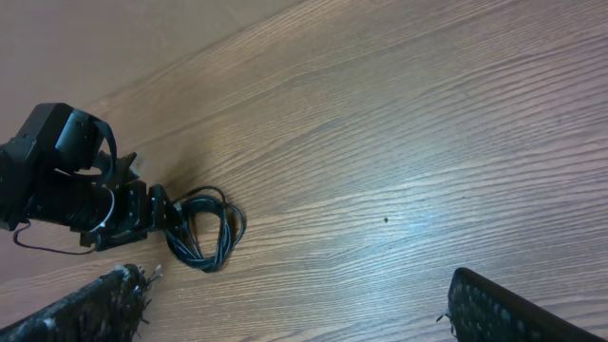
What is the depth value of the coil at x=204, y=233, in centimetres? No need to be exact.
around 51 cm
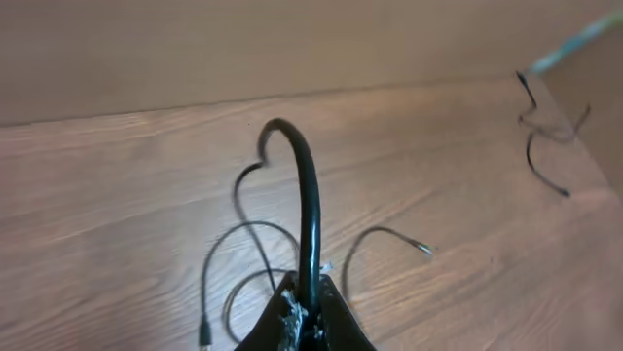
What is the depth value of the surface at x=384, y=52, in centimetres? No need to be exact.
around 60 cm
